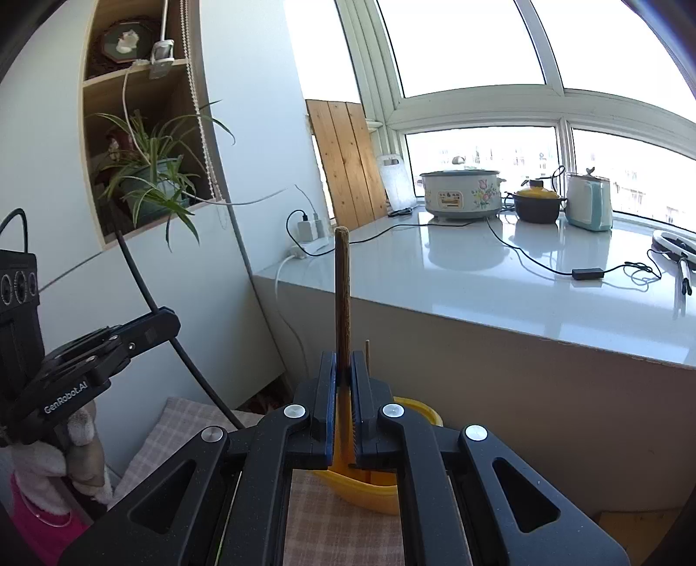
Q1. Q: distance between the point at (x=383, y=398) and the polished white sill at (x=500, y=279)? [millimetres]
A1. My estimate is 386 millimeters.

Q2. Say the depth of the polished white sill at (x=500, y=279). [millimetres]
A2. The depth is 382 millimeters.

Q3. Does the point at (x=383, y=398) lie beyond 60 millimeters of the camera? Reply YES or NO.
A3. YES.

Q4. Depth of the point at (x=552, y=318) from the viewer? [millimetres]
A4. Somewhere near 263 millimeters.

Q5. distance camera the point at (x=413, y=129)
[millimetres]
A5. Maybe 902 millimeters.

